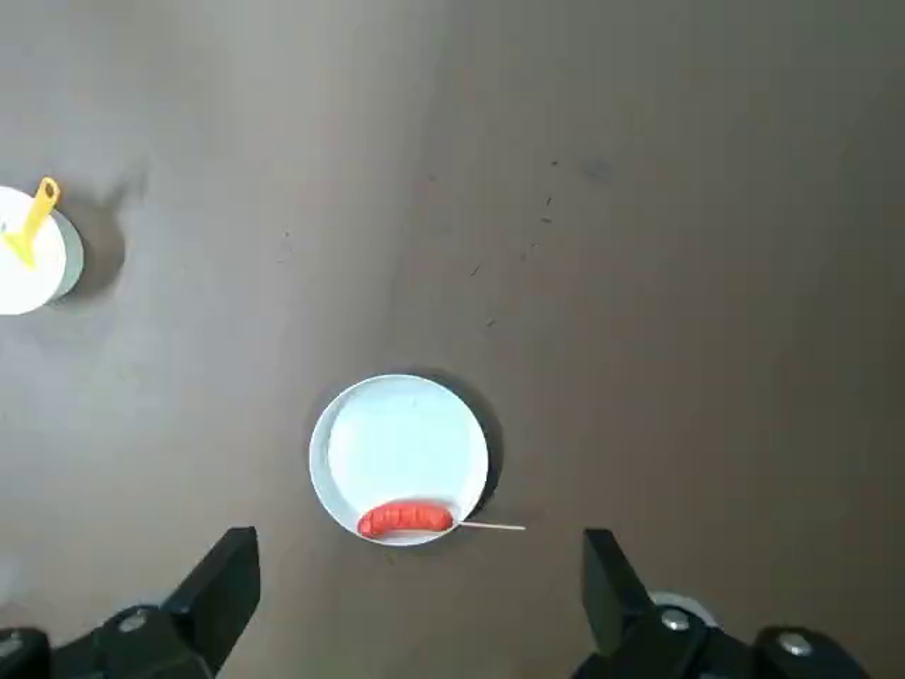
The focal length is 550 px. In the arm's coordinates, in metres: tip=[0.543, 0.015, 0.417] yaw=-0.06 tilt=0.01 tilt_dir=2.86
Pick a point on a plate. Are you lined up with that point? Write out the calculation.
Plate: pixel (398, 437)
Going straight down, the gripper lands at: (449, 349)
Offset right in the image ~ -0.056 m
Offset up in the image ~ -0.092 m
Image right, in the arm's axes = (cos(yaw), sin(yaw)) = (cos(-0.06), sin(-0.06)) = (0.998, -0.060)
Image up, in the arm's axes = (-sin(yaw), cos(yaw)) = (0.060, 0.998)
Move = offset right * image right + offset up * image up = -0.056 * (0.998, -0.060) + (-0.092) * (0.060, 0.998) = (-0.061, -0.088) m
New position = tip + move = (0.543, 0.015) + (-0.061, -0.088) = (0.482, -0.073) m
Length of the move = sqrt((-0.061)**2 + (-0.088)**2) = 0.107 m
Lined up (within 0.02 m)? 0.107 >= 0.02, so no
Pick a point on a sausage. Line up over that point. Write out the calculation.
Sausage: pixel (400, 515)
Going straight down, the gripper lands at: (449, 349)
Offset right in the image ~ -0.053 m
Offset up in the image ~ -0.168 m
Image right, in the arm's axes = (cos(yaw), sin(yaw)) = (cos(-0.06), sin(-0.06)) = (0.998, -0.060)
Image up, in the arm's axes = (-sin(yaw), cos(yaw)) = (0.060, 0.998)
Move = offset right * image right + offset up * image up = -0.053 * (0.998, -0.060) + (-0.168) * (0.060, 0.998) = (-0.063, -0.164) m
New position = tip + move = (0.543, 0.015) + (-0.063, -0.164) = (0.480, -0.149) m
Length of the move = sqrt((-0.063)**2 + (-0.164)**2) = 0.176 m
Lined up before the move (within 0.02 m)? 0.176 >= 0.02, so no
